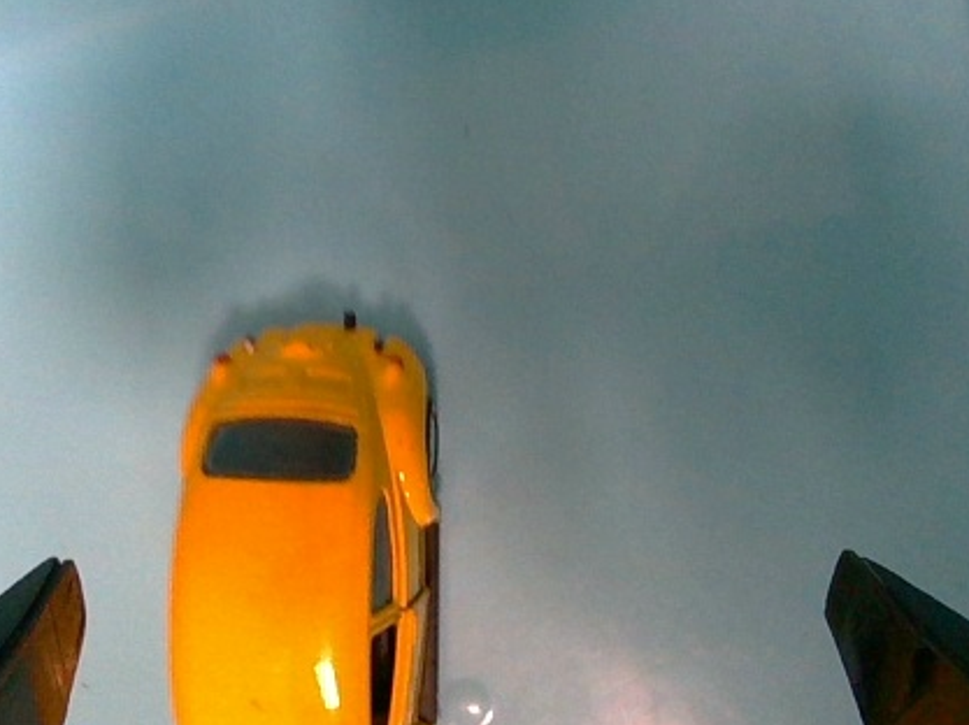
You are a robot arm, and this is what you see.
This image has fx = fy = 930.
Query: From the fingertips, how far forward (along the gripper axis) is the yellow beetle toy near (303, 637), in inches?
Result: 1.0 in
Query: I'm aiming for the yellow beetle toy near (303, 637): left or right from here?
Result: left
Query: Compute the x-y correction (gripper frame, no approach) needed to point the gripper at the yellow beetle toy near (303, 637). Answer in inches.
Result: left 0.7 in and down 1.5 in
